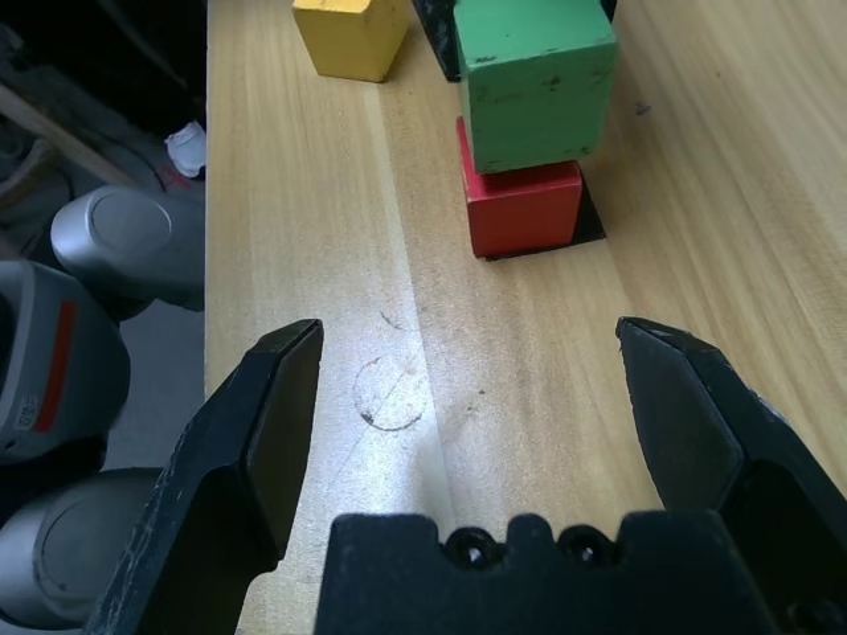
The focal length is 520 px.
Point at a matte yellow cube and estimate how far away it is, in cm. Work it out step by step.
Position in the image: (351, 36)
Edges: (303, 41), (401, 41)
Apparent size = 401 - 303 = 98 px
True size ~ 5.0 cm
Distance from the camera = focal length * true size / apparent size = 520 * 5.0 / 98 = 26.5 cm
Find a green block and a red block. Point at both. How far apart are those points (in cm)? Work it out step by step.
Green block: at (536, 58), depth ~ 13.7 cm
Red block: at (522, 211), depth ~ 18.6 cm
Gap in the image plane ~ 3.1 cm
Depth gap = 18.6 - 13.7 = 4.9 cm
Distance = sqrt(gap in the image plane**2 + depth gap**2) = sqrt(3.1**2 + 4.9**2) = 5.8 cm
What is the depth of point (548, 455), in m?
0.18
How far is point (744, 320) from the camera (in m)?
0.19
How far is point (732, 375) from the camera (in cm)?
9.1
